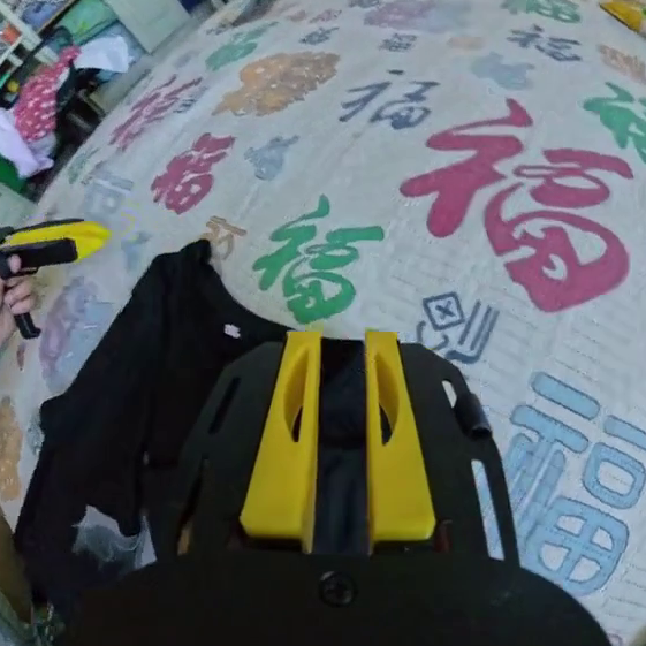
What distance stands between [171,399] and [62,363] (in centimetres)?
25.4

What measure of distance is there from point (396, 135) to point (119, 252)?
38.9cm

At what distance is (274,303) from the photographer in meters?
0.287

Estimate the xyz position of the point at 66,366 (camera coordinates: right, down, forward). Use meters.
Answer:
(-0.370, 0.056, 0.380)

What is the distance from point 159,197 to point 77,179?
371 mm

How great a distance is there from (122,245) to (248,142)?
0.224 metres

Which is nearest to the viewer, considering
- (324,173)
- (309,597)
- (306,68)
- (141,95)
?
(309,597)

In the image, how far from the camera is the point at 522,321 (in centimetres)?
21.8

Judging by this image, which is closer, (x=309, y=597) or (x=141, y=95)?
(x=309, y=597)

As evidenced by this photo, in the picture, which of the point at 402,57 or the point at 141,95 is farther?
the point at 141,95

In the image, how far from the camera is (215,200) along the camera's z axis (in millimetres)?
363

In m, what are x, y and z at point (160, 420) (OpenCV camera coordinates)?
(-0.161, 0.093, 0.288)

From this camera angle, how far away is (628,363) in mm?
181

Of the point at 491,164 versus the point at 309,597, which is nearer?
the point at 309,597

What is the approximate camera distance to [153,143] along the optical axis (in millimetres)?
471

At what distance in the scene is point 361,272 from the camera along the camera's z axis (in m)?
0.271

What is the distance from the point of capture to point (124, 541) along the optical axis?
0.269 meters

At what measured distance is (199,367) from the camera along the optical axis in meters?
0.285

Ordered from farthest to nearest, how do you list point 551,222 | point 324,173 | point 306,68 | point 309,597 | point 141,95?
point 141,95 > point 306,68 > point 324,173 > point 551,222 > point 309,597

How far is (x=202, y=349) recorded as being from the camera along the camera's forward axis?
289 millimetres

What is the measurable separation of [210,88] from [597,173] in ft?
1.964

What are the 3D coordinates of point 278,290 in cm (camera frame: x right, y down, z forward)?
(-4.1, -2.9, 29.0)

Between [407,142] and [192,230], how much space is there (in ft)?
0.851
